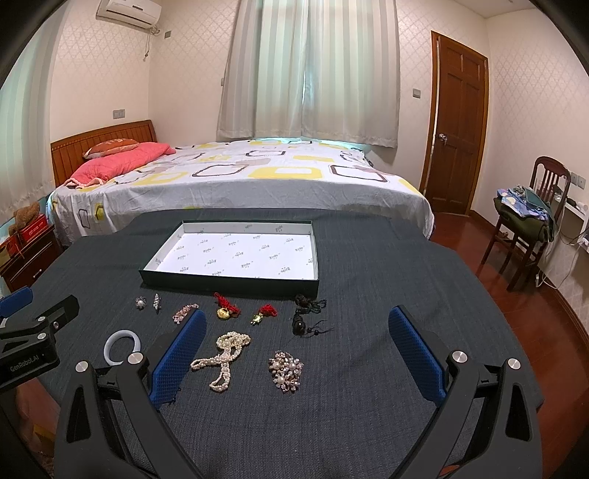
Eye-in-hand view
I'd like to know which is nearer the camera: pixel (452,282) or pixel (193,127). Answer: Pixel (452,282)
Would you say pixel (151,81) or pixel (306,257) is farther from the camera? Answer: Pixel (151,81)
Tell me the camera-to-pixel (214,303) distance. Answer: About 338 millimetres
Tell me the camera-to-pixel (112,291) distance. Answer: About 330 millimetres
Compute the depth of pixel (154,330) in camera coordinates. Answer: About 276 millimetres
